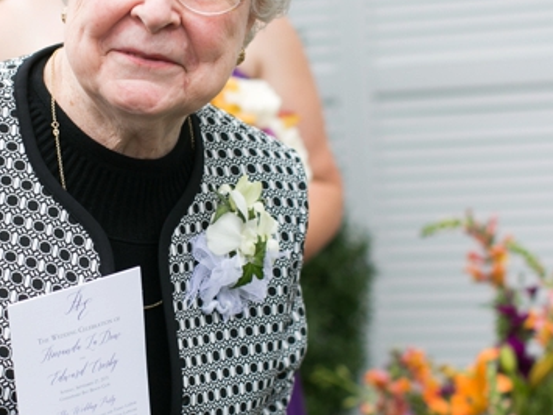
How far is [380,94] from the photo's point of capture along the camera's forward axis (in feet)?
16.9

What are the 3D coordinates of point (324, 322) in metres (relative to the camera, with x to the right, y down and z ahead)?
(0.16, 0.38, 4.58)

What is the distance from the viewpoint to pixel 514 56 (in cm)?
505

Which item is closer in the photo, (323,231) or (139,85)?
(139,85)

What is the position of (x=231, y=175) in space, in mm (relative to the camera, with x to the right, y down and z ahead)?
(-67, -47, 2018)

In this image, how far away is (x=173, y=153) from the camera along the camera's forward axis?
195 cm

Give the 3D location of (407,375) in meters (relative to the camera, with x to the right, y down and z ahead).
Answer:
(0.34, 0.44, 3.64)

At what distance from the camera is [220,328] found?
1890 millimetres

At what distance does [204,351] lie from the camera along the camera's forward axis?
1865mm

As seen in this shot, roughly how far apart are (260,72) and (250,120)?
44 centimetres

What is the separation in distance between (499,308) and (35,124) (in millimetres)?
1808

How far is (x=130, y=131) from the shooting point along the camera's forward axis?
186 centimetres

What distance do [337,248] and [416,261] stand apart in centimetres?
60

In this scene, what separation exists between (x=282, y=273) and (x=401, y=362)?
5.62ft

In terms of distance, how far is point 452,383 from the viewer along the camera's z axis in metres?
3.56

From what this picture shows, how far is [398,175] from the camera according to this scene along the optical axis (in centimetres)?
516

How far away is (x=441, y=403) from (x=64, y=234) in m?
1.84

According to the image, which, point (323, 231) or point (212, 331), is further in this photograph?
point (323, 231)

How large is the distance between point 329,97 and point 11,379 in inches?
141

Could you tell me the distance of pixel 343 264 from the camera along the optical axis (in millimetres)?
4688
